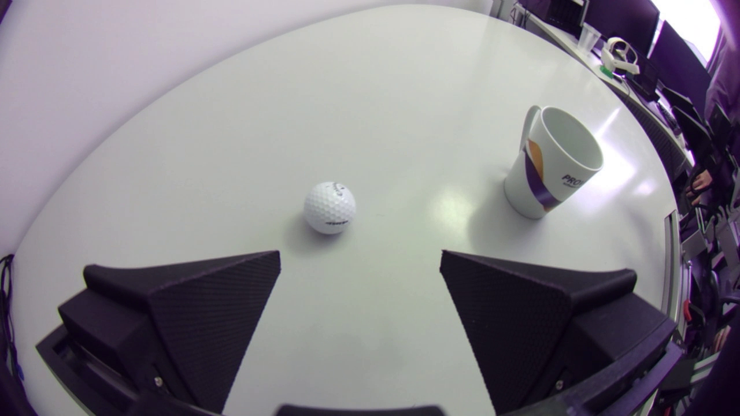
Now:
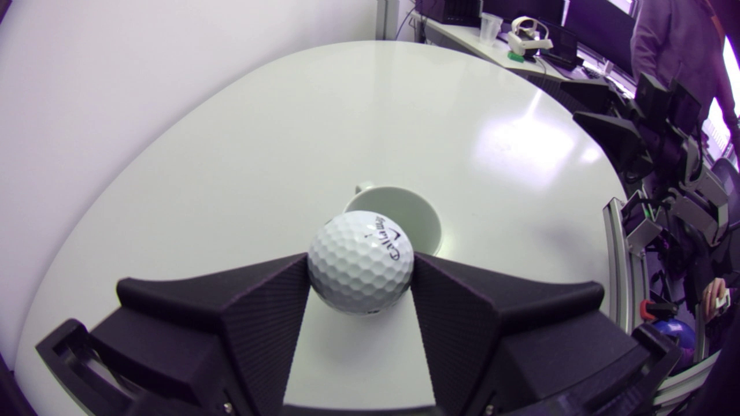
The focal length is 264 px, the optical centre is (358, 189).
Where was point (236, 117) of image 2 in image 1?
[373, 35]
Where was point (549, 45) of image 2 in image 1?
[636, 70]
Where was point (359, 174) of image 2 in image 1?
[500, 110]
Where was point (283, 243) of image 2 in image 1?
[440, 143]
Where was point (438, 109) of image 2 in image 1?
[552, 87]
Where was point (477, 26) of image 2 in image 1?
[576, 34]
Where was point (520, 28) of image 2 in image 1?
[613, 47]
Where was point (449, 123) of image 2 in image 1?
[562, 101]
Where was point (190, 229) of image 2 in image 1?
[330, 110]
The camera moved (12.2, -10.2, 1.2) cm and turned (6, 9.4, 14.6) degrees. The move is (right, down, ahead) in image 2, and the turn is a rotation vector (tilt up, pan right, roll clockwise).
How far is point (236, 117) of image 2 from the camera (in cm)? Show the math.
Same point in image 1: (373, 35)
Lens distortion: too large to triangulate
Depth by eye ≈ 46.6 cm
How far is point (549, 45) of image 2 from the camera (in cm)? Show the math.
Same point in image 1: (636, 70)
Lens distortion: too large to triangulate
Depth by eye ≈ 71.3 cm
